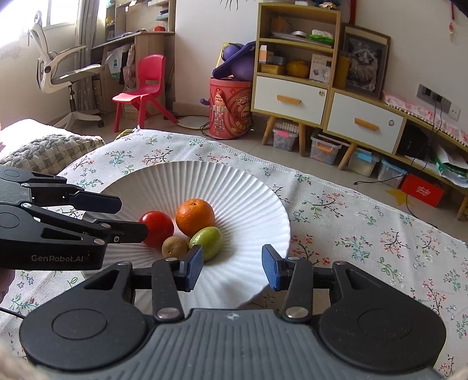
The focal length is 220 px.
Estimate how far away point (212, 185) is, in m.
0.27
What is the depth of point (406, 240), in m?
0.24
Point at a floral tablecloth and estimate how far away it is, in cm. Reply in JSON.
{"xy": [366, 234], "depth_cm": 25.4}
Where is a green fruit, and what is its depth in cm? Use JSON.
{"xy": [206, 238], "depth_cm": 19.4}
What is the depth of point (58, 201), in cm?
14.7
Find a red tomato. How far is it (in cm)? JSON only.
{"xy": [156, 224], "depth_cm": 20.2}
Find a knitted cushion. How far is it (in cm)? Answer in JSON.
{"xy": [50, 146], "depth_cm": 32.4}
